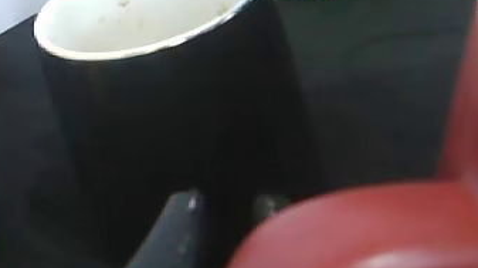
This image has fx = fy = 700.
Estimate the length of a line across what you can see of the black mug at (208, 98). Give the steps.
Physical size ≈ 7.7 cm
Opposite edges: (66, 140), (294, 73)
Apparent size = √((294 - 66)² + (140 - 73)²) = 238 px
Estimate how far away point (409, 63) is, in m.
0.306
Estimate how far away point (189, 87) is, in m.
0.201
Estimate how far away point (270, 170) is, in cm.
22.1
